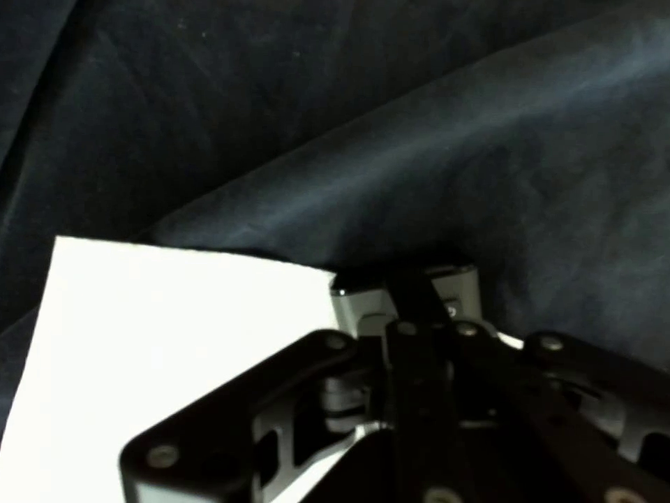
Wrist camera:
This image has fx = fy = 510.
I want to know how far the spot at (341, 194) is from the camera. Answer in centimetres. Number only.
17.7

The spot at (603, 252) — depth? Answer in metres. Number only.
0.198

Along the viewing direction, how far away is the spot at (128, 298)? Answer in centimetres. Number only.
16.3

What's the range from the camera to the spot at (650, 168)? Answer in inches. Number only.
7.8

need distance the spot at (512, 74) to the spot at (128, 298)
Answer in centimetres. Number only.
14.4

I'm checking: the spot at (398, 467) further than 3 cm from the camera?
yes

